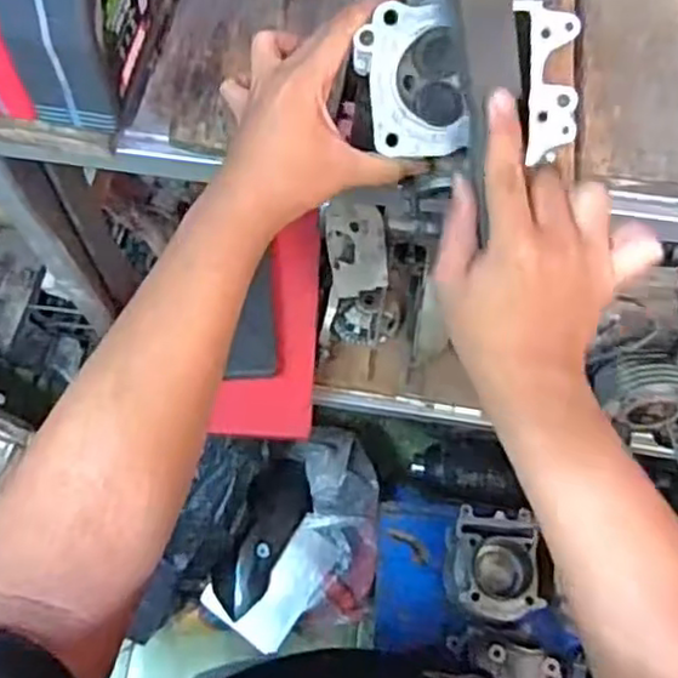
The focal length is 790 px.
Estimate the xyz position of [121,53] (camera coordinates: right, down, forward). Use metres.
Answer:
(-0.152, -0.200, 0.533)

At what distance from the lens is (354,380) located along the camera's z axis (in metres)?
1.116

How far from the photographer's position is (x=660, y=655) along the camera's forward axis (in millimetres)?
404

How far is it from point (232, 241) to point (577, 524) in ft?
0.797

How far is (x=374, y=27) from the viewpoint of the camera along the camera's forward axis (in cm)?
46.3

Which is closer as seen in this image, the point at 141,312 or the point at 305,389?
the point at 141,312

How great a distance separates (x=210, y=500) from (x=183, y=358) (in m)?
0.868

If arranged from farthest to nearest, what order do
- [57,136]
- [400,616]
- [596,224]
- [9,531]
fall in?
1. [400,616]
2. [57,136]
3. [596,224]
4. [9,531]

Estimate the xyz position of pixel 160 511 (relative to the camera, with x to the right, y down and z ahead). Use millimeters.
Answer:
(-93, 88, 423)

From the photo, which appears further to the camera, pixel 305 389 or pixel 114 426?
pixel 305 389

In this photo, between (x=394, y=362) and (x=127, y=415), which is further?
(x=394, y=362)

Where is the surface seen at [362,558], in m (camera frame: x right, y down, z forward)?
(0.037, 0.357, 1.349)

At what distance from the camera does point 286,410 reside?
3.420 feet

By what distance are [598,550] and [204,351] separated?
0.233 meters

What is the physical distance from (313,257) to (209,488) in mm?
426

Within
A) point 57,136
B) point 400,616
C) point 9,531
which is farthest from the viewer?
point 400,616

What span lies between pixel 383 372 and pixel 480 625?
12.90 inches

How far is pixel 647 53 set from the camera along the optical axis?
0.619m

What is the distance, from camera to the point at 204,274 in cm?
44.6

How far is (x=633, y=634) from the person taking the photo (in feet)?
1.350

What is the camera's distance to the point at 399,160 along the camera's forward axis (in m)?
0.494

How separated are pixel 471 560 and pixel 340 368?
11.96 inches

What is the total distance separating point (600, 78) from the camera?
1.978 feet
